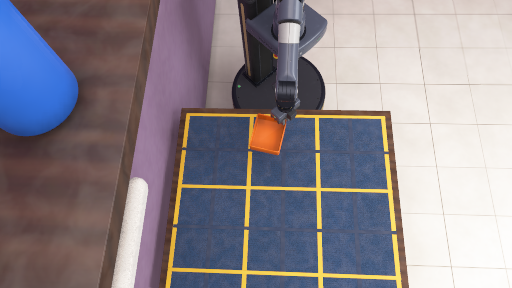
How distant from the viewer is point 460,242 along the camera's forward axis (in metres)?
2.228

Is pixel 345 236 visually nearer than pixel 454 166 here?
Yes

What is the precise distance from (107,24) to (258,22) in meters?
1.379

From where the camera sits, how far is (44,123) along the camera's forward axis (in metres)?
0.444

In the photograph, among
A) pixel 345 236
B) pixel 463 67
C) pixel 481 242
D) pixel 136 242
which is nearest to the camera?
pixel 136 242

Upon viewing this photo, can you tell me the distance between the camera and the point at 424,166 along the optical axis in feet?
7.911

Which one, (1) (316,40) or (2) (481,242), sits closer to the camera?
(1) (316,40)

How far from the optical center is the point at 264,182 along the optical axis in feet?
5.341

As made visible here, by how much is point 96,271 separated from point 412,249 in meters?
2.170

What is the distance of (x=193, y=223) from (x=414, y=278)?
4.471ft

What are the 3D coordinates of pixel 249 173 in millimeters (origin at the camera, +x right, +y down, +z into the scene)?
(-28, 126, 1646)

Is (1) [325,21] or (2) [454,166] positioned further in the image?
(2) [454,166]

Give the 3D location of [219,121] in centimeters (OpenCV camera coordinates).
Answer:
(-16.6, -10.2, 174.7)

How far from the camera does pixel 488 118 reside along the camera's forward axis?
2516 mm

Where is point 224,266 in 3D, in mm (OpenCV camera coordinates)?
(-123, 480, 1505)

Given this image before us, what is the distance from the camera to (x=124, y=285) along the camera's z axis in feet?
3.366

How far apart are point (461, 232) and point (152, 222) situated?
1.775m

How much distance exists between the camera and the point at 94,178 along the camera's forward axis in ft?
1.441

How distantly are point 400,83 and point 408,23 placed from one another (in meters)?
0.525

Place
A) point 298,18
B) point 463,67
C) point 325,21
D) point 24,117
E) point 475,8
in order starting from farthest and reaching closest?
point 475,8
point 463,67
point 325,21
point 298,18
point 24,117

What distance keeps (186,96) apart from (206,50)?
675 mm

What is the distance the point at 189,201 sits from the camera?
1.611 meters

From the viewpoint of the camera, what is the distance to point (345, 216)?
1559 mm
